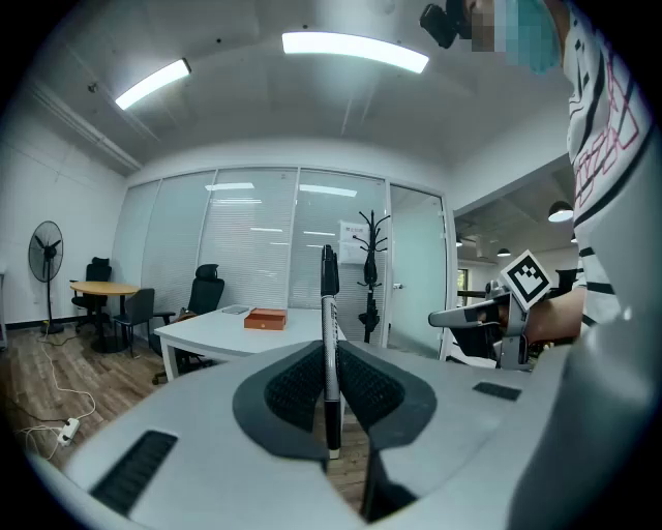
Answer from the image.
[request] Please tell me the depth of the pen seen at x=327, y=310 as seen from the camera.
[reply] 4.5 inches.
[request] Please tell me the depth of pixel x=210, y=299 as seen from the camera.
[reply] 50.2 inches.
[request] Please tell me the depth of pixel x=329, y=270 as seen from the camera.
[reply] 5.1 inches.
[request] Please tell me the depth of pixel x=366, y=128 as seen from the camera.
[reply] 75.0 inches.
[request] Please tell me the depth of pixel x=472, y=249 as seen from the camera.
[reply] 87.9 inches.
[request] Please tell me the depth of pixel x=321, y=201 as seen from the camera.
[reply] 68.1 inches.
